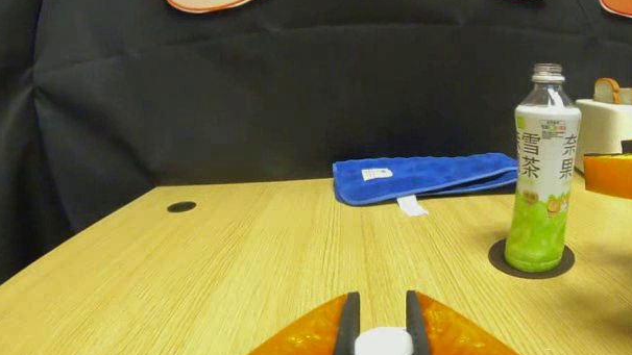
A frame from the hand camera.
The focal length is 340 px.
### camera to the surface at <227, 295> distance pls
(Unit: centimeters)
30.5 centimeters

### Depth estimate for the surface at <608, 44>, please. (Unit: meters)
0.425 meters

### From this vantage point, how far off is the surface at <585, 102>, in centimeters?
44.0 centimeters

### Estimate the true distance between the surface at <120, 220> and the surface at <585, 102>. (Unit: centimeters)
86.4 centimeters

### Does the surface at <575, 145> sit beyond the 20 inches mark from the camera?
No

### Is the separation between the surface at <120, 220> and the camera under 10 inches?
No

